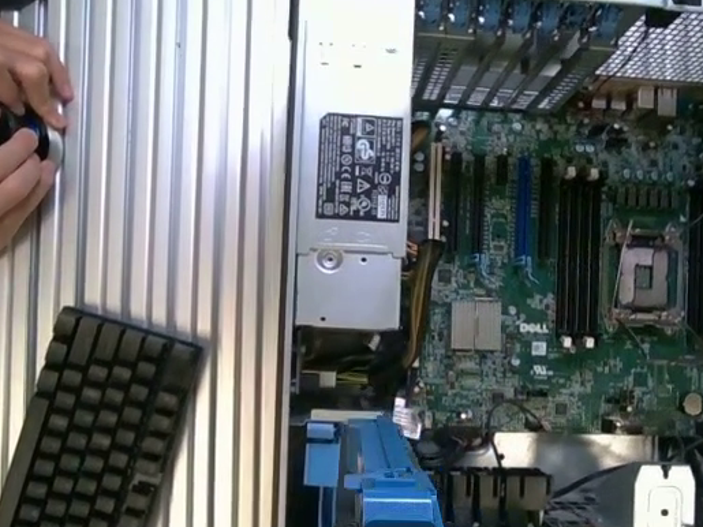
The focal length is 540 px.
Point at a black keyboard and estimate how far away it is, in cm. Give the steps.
Pixel: (68, 477)
Opposite edges: (8, 477), (147, 520)
Size in pixels = √((147 − 8)² + (520 − 477)²) = 145 px
Actual size ≈ 11.8 cm
Depth = focal length × actual size / size in pixels = 540 × 11.8 / 145 = 43.9 cm
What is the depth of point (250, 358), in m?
0.48
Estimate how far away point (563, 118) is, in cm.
48.1
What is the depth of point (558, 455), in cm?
48.0
